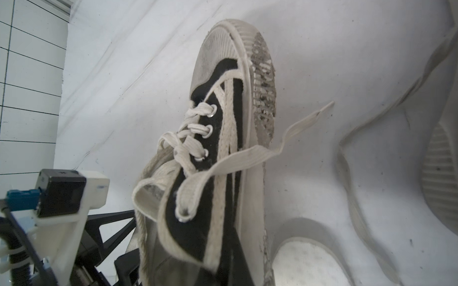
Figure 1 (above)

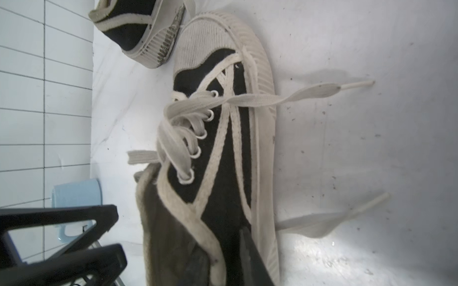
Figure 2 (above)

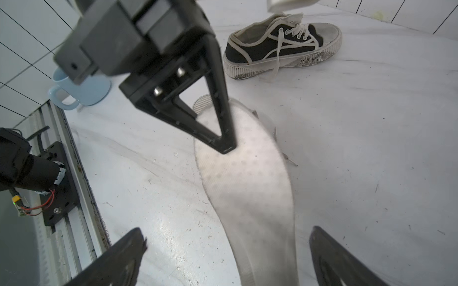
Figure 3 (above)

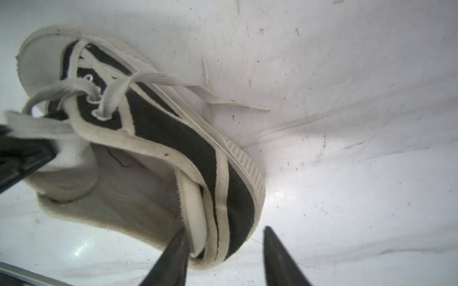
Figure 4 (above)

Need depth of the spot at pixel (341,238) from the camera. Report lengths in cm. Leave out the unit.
16.8

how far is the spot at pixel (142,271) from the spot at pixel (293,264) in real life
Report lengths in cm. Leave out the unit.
23.7

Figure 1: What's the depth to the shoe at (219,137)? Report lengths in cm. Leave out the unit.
10.3

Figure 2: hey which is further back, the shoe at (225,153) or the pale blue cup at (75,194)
pale blue cup

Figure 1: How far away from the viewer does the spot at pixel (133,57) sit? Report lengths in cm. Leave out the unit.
30.7

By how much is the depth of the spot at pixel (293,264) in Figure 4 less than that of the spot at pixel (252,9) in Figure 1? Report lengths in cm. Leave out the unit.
12.8

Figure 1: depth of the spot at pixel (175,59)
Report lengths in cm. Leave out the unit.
25.2

